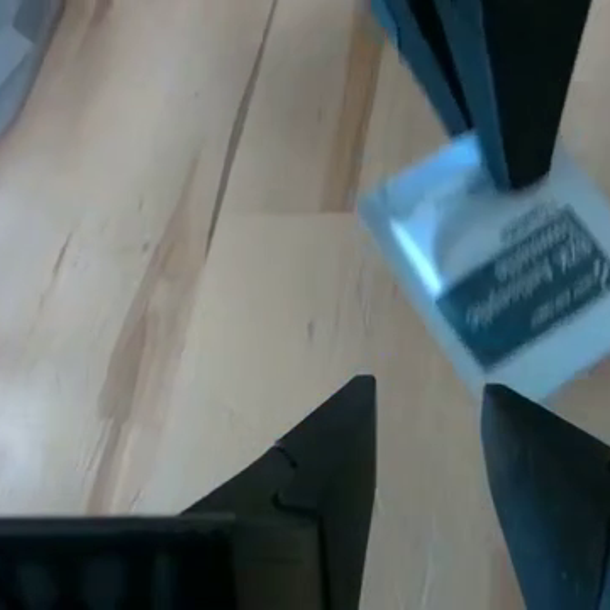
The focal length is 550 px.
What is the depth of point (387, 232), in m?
0.12
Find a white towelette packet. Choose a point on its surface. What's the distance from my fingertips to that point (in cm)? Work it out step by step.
Where the fingertips would meet: pixel (426, 406), depth: about 11.0 cm
White towelette packet: pixel (534, 282), depth: about 11.7 cm
Ahead = object depth - fingertip depth = 11.7 - 11.0 = 0.7 cm
Right of the fingertips: about 2.4 cm
Down from the fingertips: about -2.5 cm
Straight-line distance = sqrt(ahead^2 + right^2 + down^2) = sqrt(0.7^2 + 2.4^2 + (-2.5)^2) = 3.5 cm
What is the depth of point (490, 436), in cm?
9.8
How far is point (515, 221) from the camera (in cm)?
11.8
